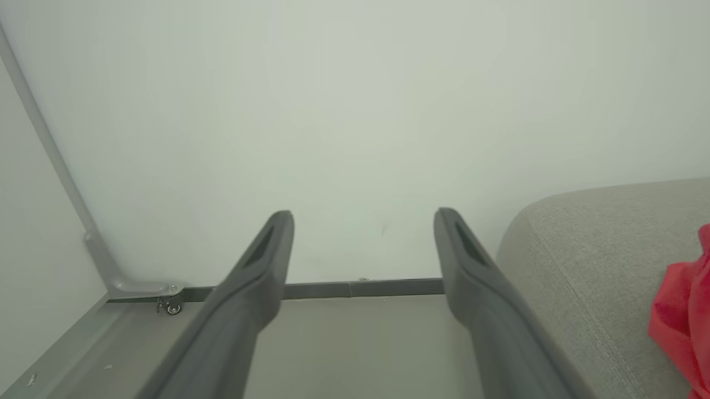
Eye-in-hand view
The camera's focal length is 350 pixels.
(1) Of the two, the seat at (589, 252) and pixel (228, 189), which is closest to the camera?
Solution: the seat at (589, 252)
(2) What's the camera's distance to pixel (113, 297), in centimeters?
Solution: 98.3 cm
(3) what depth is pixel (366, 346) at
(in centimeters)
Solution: 78.2 cm
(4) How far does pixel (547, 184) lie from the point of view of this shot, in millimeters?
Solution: 743 mm
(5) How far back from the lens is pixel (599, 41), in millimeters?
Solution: 617 mm
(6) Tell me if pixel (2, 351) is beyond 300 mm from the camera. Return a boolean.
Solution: true
